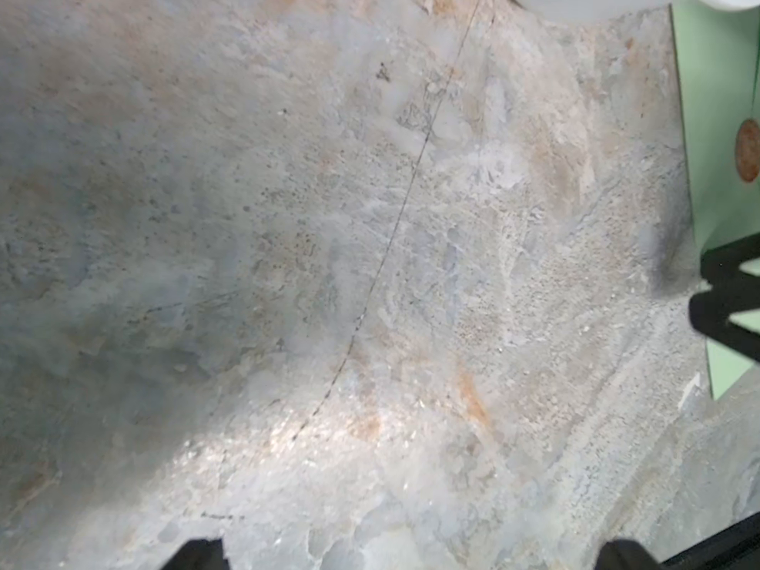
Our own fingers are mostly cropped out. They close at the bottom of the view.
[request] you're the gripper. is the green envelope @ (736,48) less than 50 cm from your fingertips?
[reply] yes
